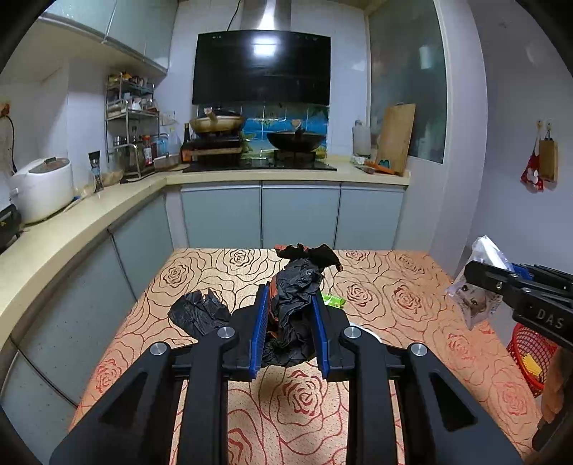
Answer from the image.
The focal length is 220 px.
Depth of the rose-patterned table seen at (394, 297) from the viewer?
About 14.3 inches

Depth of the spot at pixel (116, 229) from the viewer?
About 19.4 inches

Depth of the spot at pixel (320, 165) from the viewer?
About 44.0 inches

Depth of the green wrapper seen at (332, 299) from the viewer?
About 12.9 inches

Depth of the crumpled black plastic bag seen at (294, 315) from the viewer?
About 4.1 inches

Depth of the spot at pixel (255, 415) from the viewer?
About 7.1 inches

